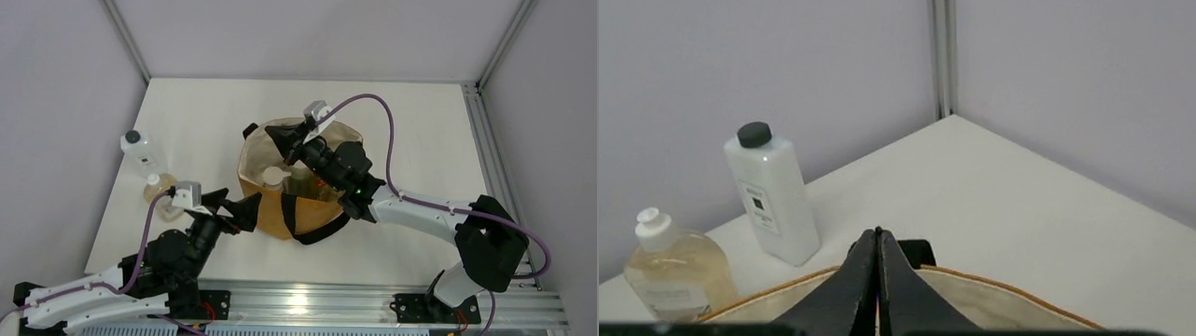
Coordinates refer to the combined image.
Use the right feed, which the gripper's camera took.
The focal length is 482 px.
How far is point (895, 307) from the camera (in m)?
0.088
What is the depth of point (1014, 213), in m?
0.625
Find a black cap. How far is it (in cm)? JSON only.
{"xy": [755, 135], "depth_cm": 52.5}
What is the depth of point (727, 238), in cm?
65.6
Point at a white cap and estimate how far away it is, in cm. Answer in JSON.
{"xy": [653, 229], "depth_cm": 40.3}
